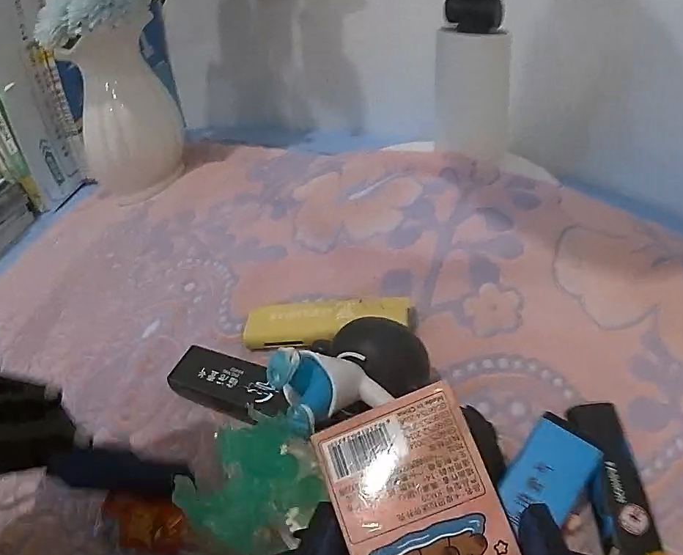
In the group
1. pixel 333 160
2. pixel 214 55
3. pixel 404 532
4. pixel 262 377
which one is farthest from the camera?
pixel 214 55

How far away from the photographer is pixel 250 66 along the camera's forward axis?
454 millimetres

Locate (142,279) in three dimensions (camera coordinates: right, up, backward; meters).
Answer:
(-0.131, 0.005, -0.279)

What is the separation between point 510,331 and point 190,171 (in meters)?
0.311

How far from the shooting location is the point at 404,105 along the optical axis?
0.387 meters

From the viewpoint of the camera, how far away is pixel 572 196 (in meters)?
0.254

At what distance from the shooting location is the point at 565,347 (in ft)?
0.607

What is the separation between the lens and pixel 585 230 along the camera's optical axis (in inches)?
9.12

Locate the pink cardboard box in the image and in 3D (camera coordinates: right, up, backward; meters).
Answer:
(423, 504), at (0.019, -0.056, -0.101)

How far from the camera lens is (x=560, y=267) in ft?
0.713

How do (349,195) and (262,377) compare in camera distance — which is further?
(349,195)

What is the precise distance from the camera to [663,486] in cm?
12.5

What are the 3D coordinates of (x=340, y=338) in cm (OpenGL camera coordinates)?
(0.0, -2.2, -16.7)

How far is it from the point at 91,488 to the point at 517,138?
364 mm

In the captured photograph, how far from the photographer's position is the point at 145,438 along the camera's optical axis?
0.603ft

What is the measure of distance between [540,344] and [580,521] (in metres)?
0.085

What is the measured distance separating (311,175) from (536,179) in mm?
151

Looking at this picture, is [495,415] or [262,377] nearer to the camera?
[495,415]
